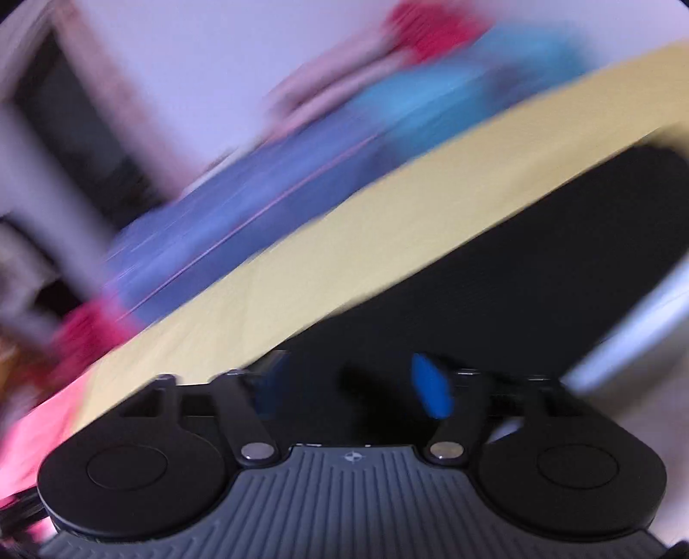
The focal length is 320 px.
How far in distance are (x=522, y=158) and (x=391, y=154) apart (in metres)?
0.519

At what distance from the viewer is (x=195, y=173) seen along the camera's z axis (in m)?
1.350

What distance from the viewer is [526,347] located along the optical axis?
147mm

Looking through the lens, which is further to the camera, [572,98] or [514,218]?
[572,98]

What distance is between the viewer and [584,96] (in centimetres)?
26.1

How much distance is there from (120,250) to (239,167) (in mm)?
581

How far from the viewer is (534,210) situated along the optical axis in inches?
7.95

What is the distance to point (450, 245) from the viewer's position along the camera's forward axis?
0.231 metres

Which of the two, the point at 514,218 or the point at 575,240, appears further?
the point at 514,218

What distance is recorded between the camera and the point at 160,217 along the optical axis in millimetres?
1138

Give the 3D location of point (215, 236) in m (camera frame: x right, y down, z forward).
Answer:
(-0.369, -0.115, 0.815)

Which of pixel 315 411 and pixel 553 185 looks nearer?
pixel 315 411

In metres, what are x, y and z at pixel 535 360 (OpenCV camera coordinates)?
(0.092, 0.041, 0.140)

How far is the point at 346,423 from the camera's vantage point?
0.156 metres

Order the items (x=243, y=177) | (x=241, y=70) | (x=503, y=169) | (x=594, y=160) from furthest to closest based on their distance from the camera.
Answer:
(x=241, y=70), (x=243, y=177), (x=503, y=169), (x=594, y=160)

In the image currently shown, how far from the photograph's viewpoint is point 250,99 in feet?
3.903

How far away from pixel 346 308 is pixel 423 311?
2.60 inches

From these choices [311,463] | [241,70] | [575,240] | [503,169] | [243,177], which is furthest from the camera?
[241,70]

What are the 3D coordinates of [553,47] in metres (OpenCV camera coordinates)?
(0.553, -0.636, 0.579)

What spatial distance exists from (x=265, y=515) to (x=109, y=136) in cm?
210.2

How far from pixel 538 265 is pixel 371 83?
1.030 meters

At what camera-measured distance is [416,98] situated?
69.1 centimetres

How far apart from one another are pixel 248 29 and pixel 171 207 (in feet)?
2.739
